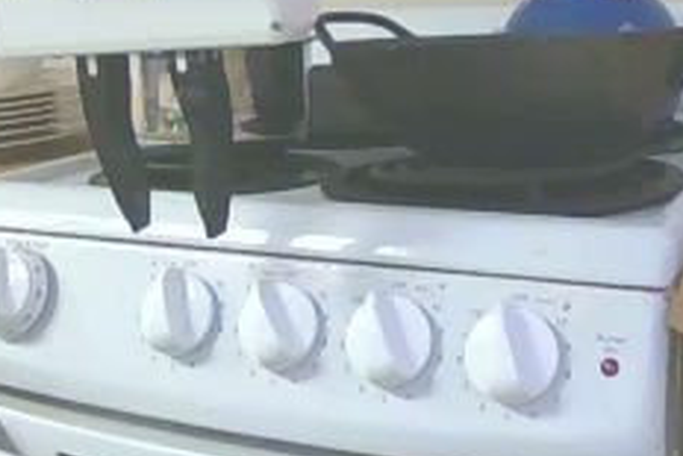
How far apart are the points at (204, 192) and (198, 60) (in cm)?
7.0
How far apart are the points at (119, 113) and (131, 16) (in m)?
0.06
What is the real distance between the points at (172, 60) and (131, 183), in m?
0.08
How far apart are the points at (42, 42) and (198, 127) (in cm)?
10.3
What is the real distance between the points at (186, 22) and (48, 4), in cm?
9.0
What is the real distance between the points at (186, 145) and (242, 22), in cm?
8.0
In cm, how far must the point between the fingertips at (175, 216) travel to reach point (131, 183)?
3.0
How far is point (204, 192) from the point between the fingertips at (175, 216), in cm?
3.6
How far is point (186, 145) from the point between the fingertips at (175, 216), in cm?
5.0
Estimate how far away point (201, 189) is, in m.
0.60
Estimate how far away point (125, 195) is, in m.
0.63
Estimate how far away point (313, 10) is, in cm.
56.4
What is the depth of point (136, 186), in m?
0.63
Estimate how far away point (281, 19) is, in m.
0.55
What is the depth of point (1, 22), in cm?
63.7
